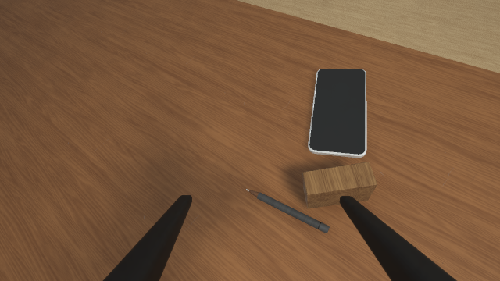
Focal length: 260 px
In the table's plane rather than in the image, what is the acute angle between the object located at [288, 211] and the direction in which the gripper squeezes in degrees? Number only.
30
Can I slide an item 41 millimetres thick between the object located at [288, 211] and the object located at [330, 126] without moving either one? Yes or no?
Yes.
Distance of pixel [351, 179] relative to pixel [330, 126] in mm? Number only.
110
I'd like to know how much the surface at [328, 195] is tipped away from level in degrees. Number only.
89
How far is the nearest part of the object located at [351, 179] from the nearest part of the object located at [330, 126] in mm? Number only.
31
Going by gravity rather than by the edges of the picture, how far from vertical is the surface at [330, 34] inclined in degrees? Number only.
90
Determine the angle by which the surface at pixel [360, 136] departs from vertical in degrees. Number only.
90
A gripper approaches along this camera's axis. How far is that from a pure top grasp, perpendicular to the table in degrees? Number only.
33
